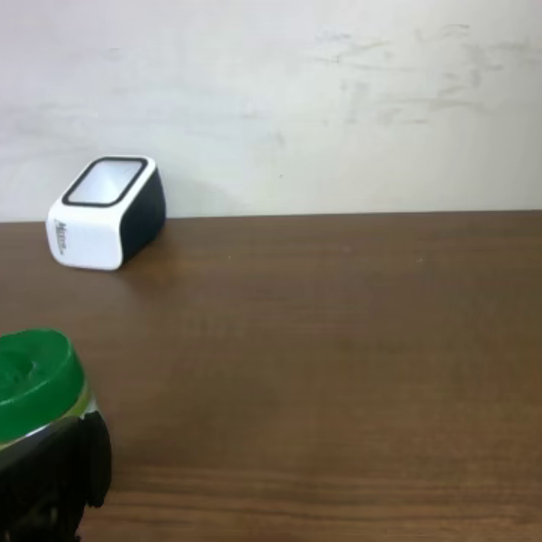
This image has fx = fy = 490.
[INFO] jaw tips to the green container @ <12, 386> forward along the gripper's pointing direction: 12.4 cm
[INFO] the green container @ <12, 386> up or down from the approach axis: Down
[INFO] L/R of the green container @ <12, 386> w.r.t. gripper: Left
